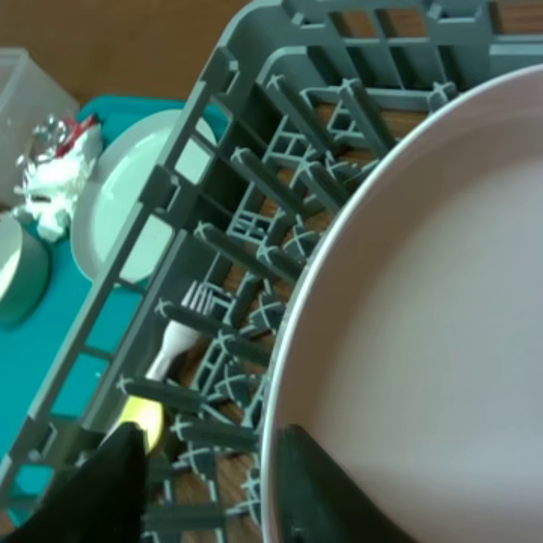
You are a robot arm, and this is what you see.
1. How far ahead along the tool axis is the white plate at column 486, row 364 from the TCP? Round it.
0.04 meters
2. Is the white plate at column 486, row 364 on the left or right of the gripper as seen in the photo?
right
